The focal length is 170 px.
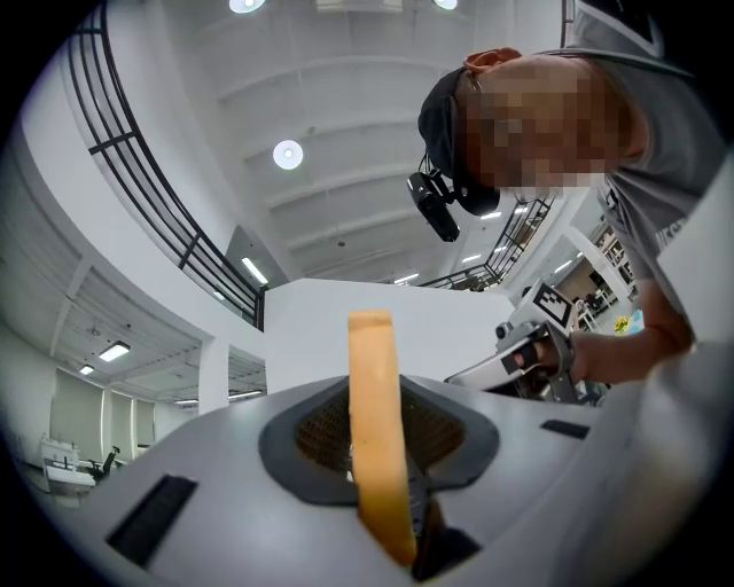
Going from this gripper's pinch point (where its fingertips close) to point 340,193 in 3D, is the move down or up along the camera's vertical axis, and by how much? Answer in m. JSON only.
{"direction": "up", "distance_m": 2.870}

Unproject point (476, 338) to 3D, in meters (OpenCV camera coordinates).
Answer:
(1.511, 0.661, 2.206)

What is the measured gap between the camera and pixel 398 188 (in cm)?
482.5

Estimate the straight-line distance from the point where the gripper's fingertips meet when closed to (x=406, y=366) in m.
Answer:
2.263

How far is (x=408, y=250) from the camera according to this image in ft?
22.783

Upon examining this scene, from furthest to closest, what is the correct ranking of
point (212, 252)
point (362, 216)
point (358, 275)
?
point (358, 275)
point (362, 216)
point (212, 252)

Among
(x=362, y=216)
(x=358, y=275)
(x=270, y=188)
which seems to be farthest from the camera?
(x=358, y=275)

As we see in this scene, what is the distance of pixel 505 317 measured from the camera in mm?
2320

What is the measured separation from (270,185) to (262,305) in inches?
125.63

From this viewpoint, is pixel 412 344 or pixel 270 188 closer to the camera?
pixel 412 344

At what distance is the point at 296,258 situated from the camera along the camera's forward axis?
223.33 inches

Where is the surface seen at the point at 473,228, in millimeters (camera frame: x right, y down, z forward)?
(4273, -2668, 6375)

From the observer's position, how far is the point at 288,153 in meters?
2.390

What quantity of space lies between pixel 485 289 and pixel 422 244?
307.5cm

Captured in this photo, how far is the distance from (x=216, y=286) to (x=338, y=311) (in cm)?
190.0

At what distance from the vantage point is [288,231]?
4.843 m

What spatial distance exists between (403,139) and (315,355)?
546.0 centimetres

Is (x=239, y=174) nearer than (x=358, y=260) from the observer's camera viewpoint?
Yes

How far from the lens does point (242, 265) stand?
4.319 meters

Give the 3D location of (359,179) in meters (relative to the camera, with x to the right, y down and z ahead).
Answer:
(-0.305, -3.158, 4.319)

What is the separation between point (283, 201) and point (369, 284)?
3.564 metres

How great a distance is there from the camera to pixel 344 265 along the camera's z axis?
658.2 centimetres

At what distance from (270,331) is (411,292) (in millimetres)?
2364

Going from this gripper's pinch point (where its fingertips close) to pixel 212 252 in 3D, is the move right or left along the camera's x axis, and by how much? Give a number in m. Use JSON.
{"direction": "left", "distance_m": 2.338}

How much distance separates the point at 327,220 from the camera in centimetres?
501.5

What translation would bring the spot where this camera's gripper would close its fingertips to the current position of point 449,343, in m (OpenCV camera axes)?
(1.077, 0.651, 2.117)

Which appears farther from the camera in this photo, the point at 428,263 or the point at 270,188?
the point at 428,263
